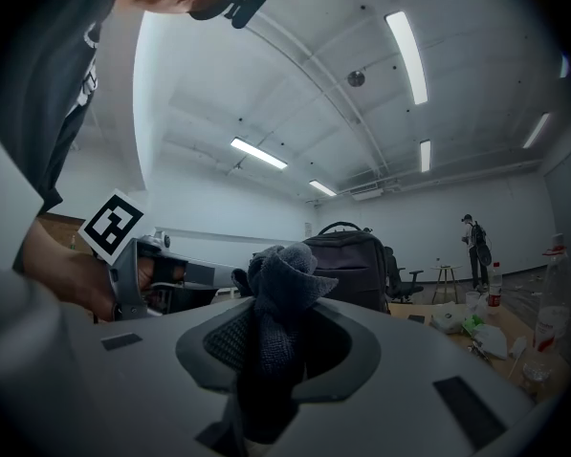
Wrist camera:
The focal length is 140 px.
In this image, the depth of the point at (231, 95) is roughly 5.7 ft.
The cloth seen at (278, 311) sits 0.3 ft from the camera.
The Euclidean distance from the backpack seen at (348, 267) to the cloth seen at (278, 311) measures 1.2 ft.
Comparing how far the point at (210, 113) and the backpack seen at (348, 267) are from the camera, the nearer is the backpack seen at (348, 267).
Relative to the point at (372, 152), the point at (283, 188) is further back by 4.5 ft.
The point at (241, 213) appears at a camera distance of 12.2 ft.
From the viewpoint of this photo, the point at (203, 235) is 9.9 ft away.
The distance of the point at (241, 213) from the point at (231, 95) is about 8.8 ft.
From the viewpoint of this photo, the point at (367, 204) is 15.1 ft away.
